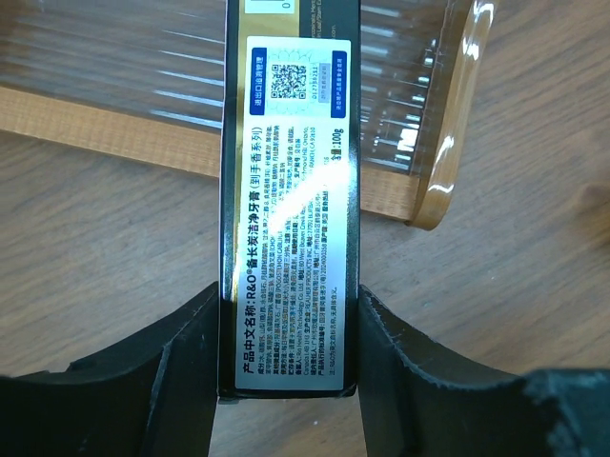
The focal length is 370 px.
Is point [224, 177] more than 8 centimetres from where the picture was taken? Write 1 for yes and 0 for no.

1

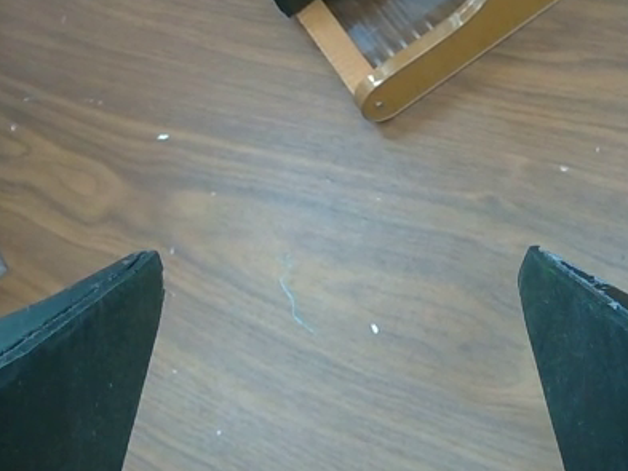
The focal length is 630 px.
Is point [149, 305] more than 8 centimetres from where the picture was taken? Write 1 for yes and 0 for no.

1

